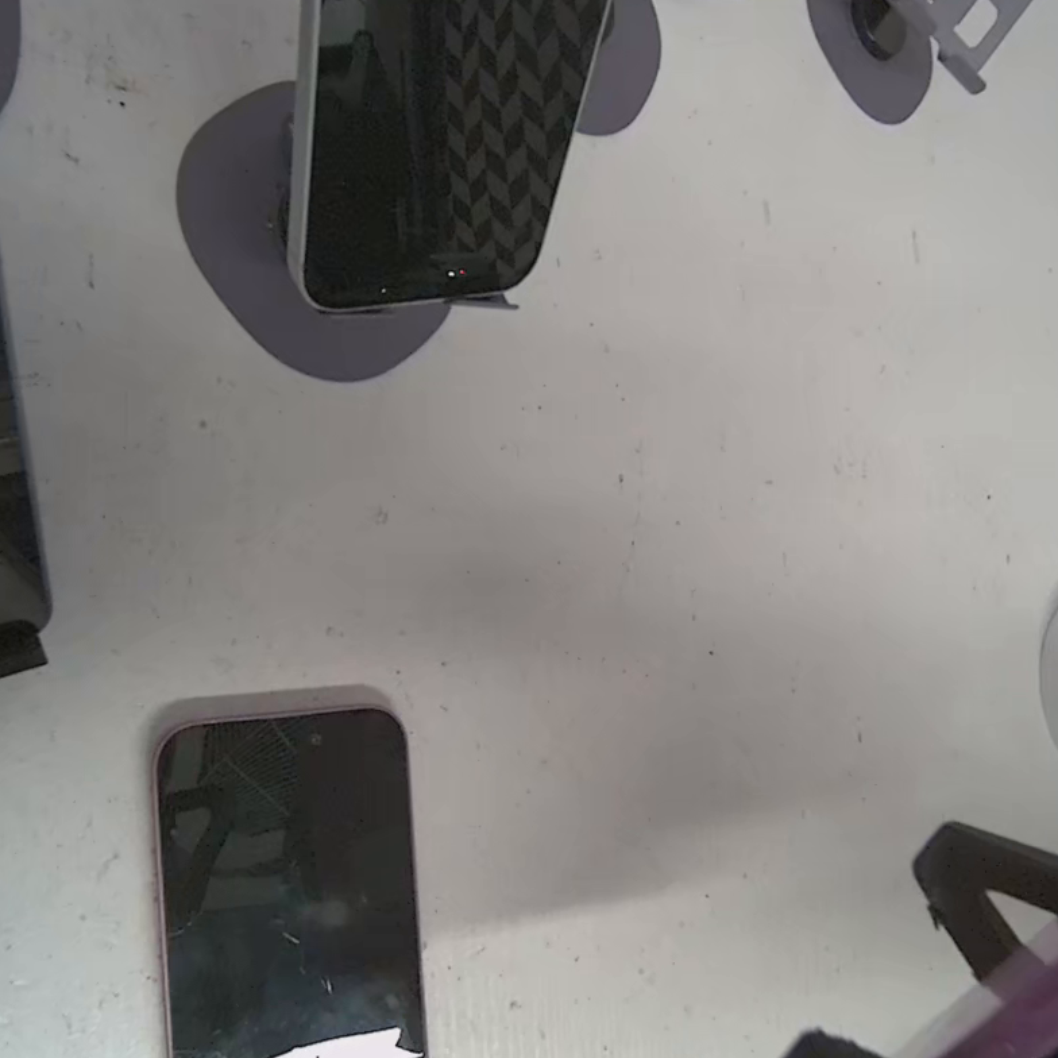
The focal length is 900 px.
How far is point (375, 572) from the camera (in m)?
0.29
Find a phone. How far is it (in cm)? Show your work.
Location: (284, 815)
Edges: (168, 1017), (421, 1002)
Span in the image = sqrt((421 - 168)**2 + (1017 - 1002)**2) = 253 px
Real span ~ 7.1 cm
Distance = focal length * real span / span in the image = 900 * 7.1 / 253 = 25.3 cm
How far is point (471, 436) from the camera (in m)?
0.31
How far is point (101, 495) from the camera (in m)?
0.25
